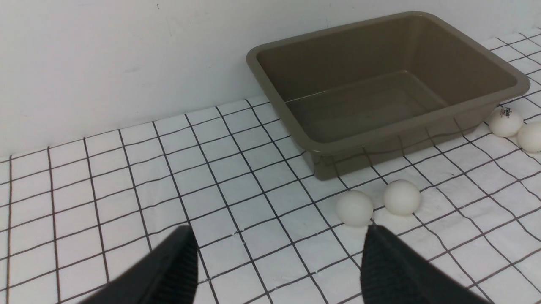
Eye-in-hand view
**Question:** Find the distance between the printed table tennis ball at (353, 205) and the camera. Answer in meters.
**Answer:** Approx. 0.418 m.

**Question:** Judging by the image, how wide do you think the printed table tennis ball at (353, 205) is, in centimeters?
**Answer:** Approx. 4.0 cm.

